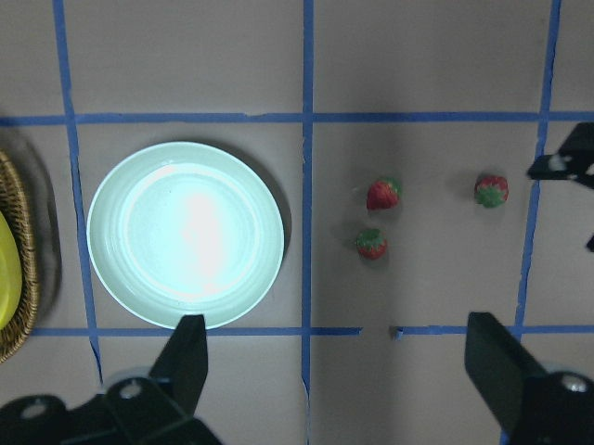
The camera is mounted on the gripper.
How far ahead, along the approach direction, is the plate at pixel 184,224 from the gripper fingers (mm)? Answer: About 290 mm along the axis.
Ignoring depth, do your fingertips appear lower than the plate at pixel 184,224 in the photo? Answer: Yes.
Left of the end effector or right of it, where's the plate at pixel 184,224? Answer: left
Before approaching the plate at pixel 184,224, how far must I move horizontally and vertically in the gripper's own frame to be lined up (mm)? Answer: Go 143 mm left and 26 mm down.
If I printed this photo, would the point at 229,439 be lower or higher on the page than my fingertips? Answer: The point at 229,439 is lower in the photo.
